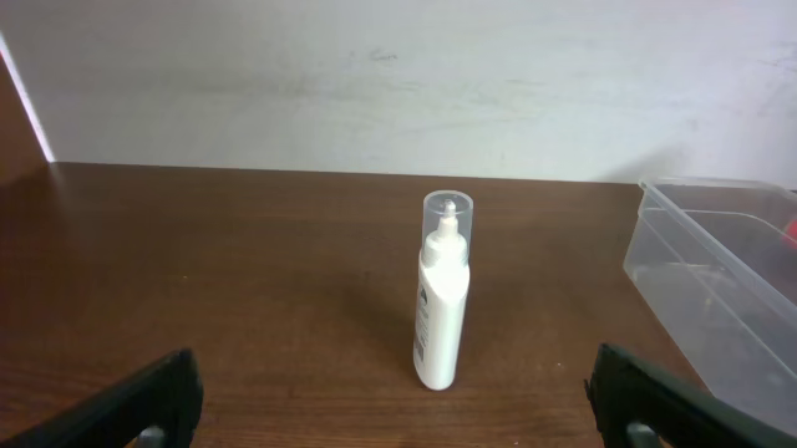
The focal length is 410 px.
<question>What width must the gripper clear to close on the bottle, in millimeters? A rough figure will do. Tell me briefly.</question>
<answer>Measured across, the bottle comes to 30 mm.</answer>
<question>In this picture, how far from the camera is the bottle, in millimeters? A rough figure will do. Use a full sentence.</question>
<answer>Relative to the camera, the bottle sits at a depth of 245 mm.</answer>
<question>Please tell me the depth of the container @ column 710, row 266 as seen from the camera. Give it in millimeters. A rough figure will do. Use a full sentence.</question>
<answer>The camera is separated from the container @ column 710, row 266 by 290 mm.</answer>
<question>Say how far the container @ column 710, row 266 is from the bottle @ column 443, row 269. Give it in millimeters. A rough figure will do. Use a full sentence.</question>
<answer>The segment joining the container @ column 710, row 266 and the bottle @ column 443, row 269 has a length of 204 mm.</answer>
